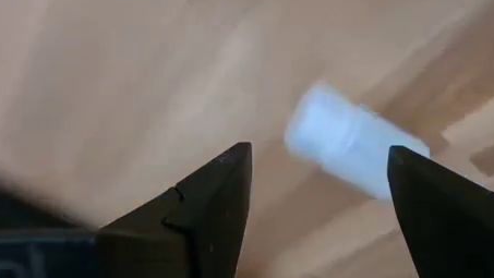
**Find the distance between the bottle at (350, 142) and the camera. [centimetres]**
19

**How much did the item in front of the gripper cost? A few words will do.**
Can't tell from the photo.

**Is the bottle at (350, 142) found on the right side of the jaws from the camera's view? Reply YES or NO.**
YES

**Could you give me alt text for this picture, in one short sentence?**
A blurry, pale blue-white cylindrical object lies on a brown surface near two black gripper fingers.

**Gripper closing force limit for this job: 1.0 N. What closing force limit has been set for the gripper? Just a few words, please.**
1.0 N

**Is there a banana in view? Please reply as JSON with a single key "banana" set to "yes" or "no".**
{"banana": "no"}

